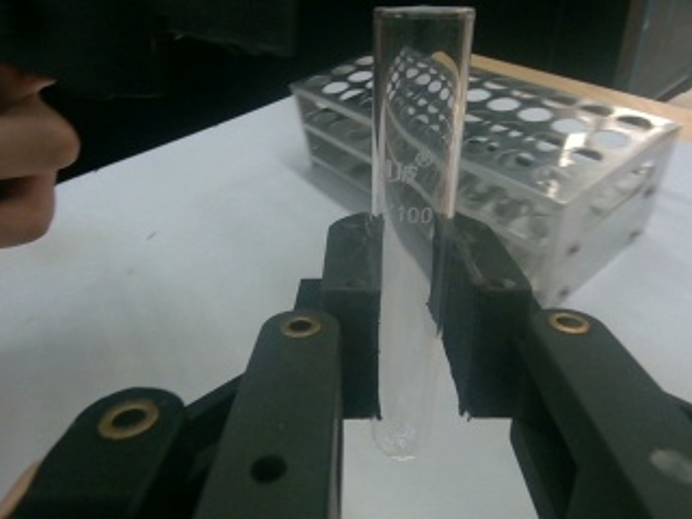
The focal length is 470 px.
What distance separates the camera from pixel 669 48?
148.8 cm

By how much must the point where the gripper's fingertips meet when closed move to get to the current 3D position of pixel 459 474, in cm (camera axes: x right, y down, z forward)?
(3.3, 8.4, 8.3)

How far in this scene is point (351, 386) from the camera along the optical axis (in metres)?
0.081

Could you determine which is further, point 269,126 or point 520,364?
point 269,126

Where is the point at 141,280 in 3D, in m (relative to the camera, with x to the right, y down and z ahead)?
(-0.138, 0.014, 0.327)

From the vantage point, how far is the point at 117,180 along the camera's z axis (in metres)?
0.439

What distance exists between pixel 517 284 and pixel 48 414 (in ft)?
0.875

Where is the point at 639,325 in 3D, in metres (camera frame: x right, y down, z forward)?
(0.152, 0.034, 0.235)

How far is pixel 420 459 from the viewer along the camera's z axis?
202 mm

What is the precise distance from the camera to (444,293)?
87mm

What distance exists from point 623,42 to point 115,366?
1516 millimetres

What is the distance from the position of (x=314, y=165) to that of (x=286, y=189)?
0.129 feet

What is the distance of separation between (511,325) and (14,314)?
34.6cm

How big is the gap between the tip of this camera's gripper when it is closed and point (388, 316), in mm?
25

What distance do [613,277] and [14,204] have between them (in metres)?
0.289

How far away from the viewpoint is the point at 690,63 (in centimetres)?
166.3

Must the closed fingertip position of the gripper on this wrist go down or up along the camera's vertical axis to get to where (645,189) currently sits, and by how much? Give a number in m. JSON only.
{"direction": "up", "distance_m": 0.046}

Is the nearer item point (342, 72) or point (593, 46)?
point (342, 72)

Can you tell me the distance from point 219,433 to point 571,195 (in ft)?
0.628

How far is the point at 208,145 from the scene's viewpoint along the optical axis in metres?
0.469

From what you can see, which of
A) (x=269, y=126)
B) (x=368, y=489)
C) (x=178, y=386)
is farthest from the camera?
(x=269, y=126)

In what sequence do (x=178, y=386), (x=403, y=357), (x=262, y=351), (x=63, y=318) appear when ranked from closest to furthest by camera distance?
(x=262, y=351)
(x=403, y=357)
(x=178, y=386)
(x=63, y=318)

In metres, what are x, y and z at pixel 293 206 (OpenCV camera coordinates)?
(-0.040, -0.041, 0.367)

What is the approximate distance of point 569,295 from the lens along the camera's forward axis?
0.842ft

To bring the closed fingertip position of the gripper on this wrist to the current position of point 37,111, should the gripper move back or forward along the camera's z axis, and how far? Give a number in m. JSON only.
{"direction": "forward", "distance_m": 0.057}

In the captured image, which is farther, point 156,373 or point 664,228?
point 664,228

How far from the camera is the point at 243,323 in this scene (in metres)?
0.280
